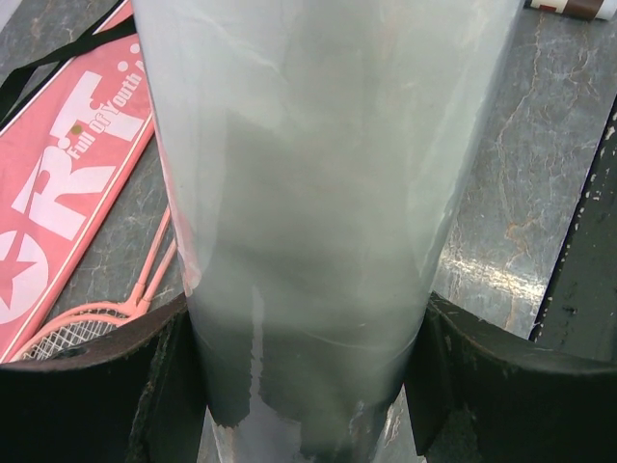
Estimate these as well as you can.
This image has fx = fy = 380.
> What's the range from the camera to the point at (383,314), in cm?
8.4
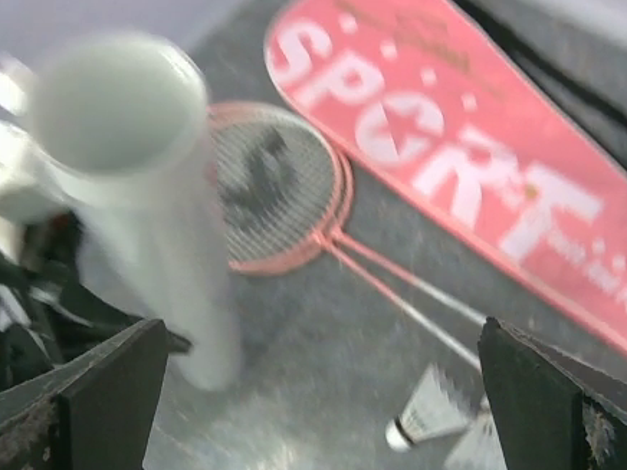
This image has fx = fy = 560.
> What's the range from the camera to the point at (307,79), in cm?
70.3
